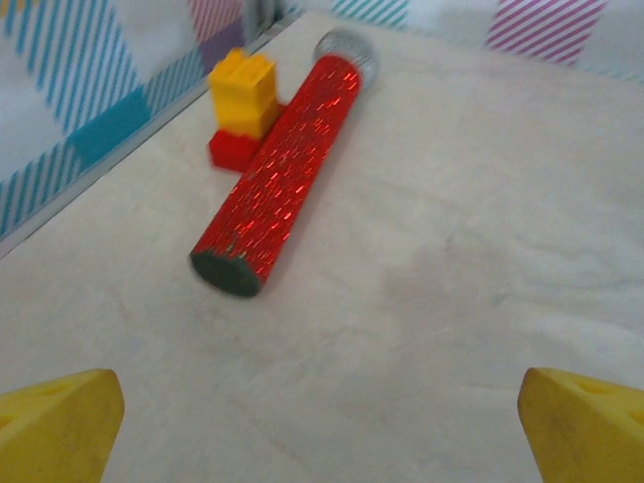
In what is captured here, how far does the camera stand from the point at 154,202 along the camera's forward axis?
24.9cm

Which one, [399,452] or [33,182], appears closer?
[399,452]

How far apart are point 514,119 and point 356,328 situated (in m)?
0.224

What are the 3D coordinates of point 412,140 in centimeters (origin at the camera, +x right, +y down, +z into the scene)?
(7.0, -7.5, 28.9)

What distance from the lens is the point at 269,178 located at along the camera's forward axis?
21.1 cm

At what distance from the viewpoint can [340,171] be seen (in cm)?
26.7

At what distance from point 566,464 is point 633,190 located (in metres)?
0.252

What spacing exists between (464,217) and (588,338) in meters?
0.090

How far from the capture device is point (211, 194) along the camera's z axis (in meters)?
0.253

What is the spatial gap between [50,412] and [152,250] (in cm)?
16.3

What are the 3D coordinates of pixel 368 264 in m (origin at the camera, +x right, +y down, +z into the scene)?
(0.029, 0.012, 0.219)

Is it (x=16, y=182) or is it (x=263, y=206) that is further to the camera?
(x=16, y=182)

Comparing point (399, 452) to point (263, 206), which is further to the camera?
point (263, 206)

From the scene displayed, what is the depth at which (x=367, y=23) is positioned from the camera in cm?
41.5

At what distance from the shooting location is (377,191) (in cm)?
25.5

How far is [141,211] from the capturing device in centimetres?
24.4

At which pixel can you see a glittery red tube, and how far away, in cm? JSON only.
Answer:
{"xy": [281, 175], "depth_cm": 21.4}

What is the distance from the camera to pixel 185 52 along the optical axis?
15.58 inches
